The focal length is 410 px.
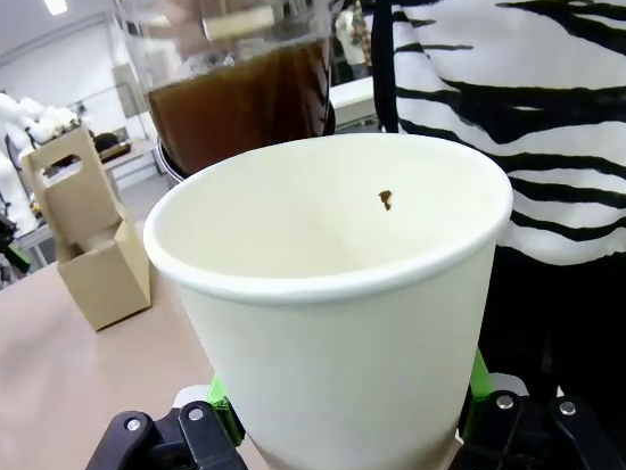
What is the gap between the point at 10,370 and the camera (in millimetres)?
409

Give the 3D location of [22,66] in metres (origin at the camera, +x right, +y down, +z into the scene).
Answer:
(-4.027, -2.321, 4.363)

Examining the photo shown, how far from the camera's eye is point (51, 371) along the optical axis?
15.28 inches

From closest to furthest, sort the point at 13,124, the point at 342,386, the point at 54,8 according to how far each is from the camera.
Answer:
the point at 342,386
the point at 13,124
the point at 54,8

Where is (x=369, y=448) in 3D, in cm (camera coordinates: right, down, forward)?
(1.2, 4.7, 8.3)

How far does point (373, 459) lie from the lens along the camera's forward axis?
0.280 ft

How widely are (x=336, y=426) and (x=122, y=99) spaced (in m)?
5.919

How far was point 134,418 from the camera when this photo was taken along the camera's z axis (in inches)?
3.67

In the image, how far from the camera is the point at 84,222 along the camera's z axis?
493 millimetres

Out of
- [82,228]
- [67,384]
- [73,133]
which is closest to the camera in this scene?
[67,384]

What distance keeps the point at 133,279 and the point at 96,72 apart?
568.5 cm

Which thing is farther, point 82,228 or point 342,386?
point 82,228

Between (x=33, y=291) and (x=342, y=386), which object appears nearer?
(x=342, y=386)

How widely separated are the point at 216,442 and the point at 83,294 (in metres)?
0.419

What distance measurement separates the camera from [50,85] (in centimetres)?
462.1

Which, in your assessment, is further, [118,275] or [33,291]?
[33,291]

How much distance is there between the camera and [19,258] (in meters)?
0.417

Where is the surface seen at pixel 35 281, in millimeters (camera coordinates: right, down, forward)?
(-536, 88, 671)

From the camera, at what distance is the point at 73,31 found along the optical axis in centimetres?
453.9

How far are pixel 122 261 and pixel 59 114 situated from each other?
1.925 meters

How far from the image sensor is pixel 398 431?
0.081m

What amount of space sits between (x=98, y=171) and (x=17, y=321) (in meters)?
0.304

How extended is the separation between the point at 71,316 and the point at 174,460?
1.675ft
